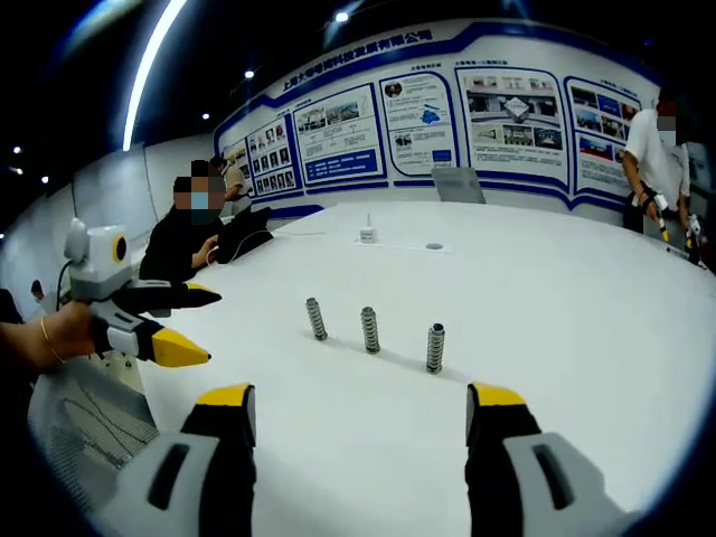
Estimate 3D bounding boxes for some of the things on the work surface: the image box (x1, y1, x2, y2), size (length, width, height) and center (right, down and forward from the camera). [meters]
metal spring: [426, 323, 444, 375], [0.015, 0.011, 0.055], [0.074, 0.080, 0.209] m

